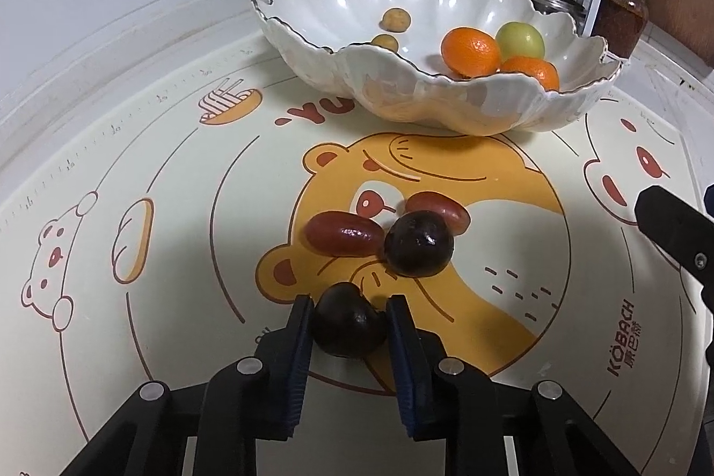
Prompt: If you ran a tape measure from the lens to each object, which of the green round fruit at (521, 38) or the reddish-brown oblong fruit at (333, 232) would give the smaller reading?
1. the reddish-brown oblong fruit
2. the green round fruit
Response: 1

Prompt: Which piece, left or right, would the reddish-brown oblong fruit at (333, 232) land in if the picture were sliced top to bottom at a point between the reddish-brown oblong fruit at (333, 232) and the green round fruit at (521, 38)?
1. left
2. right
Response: 1

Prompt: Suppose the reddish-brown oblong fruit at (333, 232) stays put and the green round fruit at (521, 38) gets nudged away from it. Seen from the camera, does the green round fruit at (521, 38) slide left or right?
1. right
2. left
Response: 1

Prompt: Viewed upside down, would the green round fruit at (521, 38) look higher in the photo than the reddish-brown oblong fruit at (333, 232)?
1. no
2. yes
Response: 1

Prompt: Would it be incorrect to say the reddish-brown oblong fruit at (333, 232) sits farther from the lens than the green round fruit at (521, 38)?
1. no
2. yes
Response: 2

